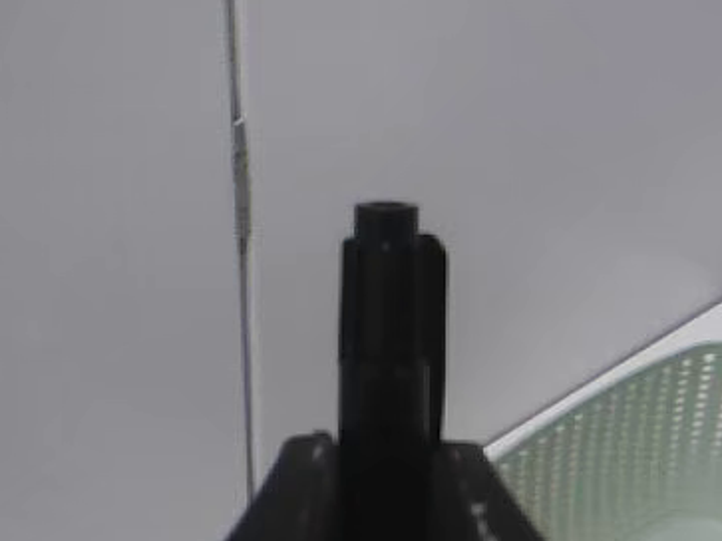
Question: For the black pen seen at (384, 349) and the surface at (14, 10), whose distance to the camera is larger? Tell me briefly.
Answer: It's the surface at (14, 10).

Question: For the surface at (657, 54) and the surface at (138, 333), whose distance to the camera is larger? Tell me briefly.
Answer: It's the surface at (657, 54).

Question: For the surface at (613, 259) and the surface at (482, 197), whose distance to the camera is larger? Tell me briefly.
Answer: It's the surface at (613, 259).

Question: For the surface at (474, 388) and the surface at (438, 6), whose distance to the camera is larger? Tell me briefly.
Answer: It's the surface at (474, 388).

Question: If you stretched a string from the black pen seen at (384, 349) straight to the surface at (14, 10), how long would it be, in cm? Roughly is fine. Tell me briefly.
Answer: I'd say 19 cm.

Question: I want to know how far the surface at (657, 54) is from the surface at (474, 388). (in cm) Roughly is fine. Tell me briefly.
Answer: Looks like 18 cm.

